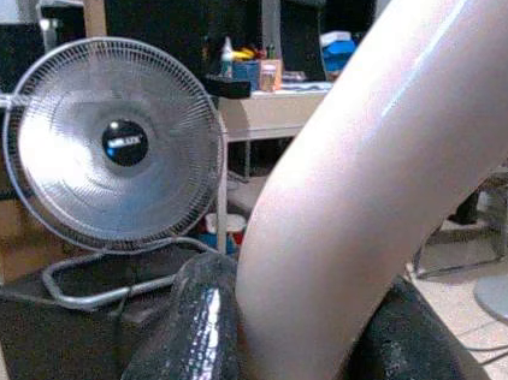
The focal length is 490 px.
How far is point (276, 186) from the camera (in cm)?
6.9
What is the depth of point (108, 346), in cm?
94.8
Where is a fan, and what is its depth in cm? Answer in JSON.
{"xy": [114, 130], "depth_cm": 92.9}
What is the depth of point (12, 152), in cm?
89.1
